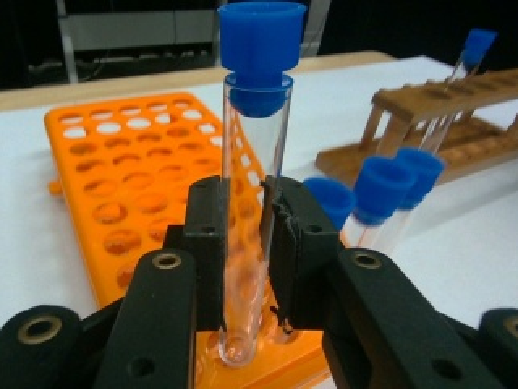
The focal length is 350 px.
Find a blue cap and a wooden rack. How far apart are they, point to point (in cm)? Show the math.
Blue cap: at (384, 182), depth ≈ 10.5 cm
Wooden rack: at (479, 145), depth ≈ 35.6 cm
Difference in the image plane ≈ 22.6 cm
Depth difference = 35.6 − 10.5 = 25.1 cm
Distance = √(difference in the image plane² + depth difference²) = √(22.6² + 25.1²) = 33.8 cm
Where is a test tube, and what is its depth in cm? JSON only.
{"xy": [261, 26], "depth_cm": 5.7}
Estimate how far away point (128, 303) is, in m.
0.060
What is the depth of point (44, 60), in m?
2.002
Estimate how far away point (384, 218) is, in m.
0.115
